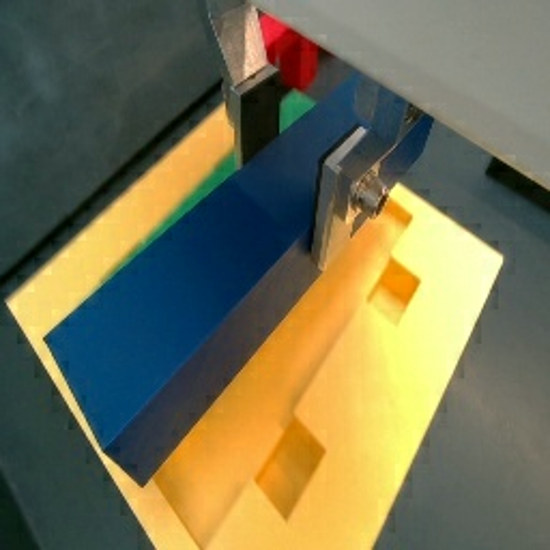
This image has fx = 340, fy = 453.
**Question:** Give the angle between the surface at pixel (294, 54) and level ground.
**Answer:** 88°

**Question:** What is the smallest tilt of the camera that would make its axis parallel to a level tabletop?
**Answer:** 56°

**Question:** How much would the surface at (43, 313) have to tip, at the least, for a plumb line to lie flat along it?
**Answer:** 89°

